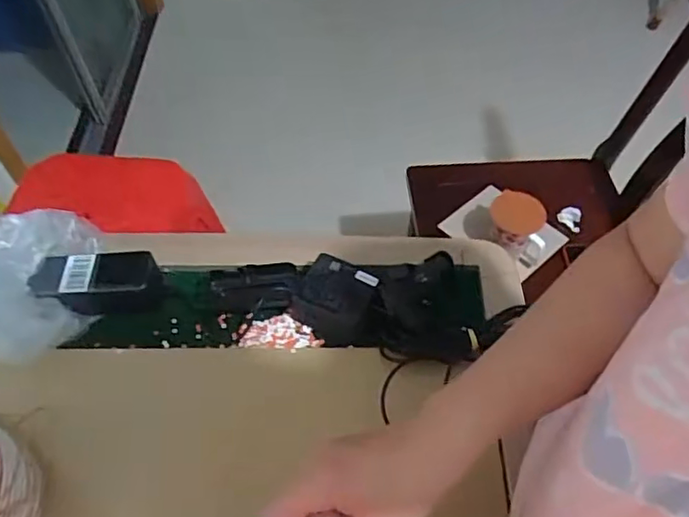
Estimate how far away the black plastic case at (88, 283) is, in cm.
65.9
